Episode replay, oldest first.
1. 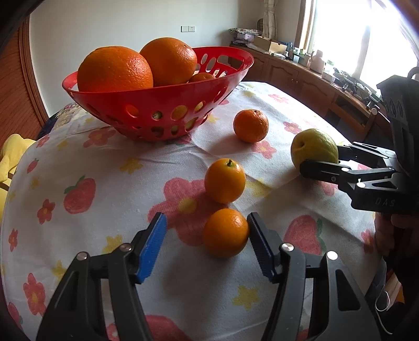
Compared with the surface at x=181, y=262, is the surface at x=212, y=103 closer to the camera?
No
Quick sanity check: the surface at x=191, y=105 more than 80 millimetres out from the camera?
Yes
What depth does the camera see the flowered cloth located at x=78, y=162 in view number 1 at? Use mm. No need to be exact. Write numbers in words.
One hundred sixty-three millimetres
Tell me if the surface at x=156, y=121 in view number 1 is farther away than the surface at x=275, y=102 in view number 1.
No
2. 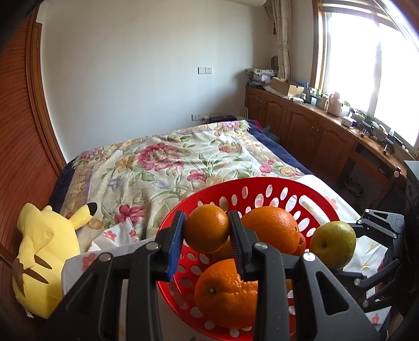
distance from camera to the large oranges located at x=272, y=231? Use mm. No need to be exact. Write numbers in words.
One hundred forty-seven millimetres
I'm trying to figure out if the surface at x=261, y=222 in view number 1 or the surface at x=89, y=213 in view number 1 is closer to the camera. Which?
The surface at x=261, y=222 in view number 1
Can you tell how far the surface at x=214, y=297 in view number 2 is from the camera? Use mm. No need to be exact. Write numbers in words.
Ninety-six millimetres
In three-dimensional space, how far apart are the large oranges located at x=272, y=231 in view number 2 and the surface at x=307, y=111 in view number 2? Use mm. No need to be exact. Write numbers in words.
One thousand four hundred sixty-two millimetres
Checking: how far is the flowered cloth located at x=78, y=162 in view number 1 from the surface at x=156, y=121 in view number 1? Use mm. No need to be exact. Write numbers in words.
One hundred thirty-two millimetres
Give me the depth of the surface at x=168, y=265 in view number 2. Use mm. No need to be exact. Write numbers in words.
Sixty-nine millimetres
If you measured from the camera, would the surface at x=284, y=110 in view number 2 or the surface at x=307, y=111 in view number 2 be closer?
The surface at x=307, y=111 in view number 2
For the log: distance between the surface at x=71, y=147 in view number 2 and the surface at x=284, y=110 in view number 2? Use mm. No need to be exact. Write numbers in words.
Two thousand five hundred twenty millimetres
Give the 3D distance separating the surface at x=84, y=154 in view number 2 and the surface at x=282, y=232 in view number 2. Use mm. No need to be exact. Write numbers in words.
One thousand two hundred fifty-three millimetres
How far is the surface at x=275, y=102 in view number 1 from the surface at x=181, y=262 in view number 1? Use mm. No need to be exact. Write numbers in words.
Three hundred thirty-nine millimetres
